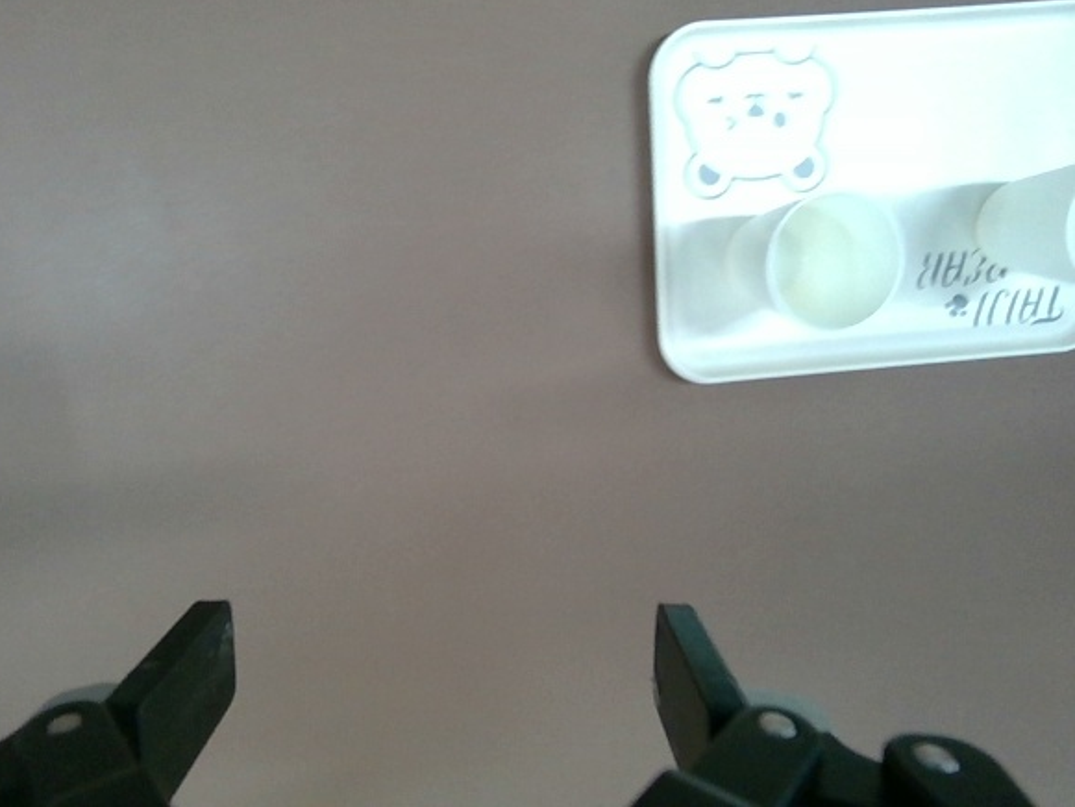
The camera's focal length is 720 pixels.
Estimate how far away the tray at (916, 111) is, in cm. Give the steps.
Actual size: about 22.4 cm
Edges: (857, 14), (877, 367)
Apparent size = sqrt((877 - 857)^2 + (367 - 14)^2) = 354 px
Depth = focal length * actual size / apparent size = 720 * 22.4 / 354 = 45.6 cm
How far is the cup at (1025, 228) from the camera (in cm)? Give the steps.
Actual size: about 5.6 cm
Edges: (1025, 178), (1025, 271)
Apparent size = 271 - 178 = 93 px
Depth = focal length * actual size / apparent size = 720 * 5.6 / 93 = 43.4 cm
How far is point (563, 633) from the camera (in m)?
0.501
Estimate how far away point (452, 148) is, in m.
0.441
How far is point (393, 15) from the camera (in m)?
0.426
